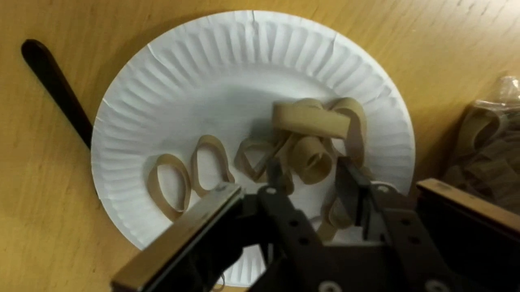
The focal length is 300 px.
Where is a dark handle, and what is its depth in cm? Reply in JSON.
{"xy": [57, 86], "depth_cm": 19.7}
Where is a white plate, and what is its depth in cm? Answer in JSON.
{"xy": [195, 97], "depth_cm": 20.1}
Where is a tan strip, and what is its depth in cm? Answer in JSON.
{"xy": [310, 119], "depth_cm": 18.0}
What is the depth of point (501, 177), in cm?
16.5
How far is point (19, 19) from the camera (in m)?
0.18
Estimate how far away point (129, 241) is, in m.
0.26
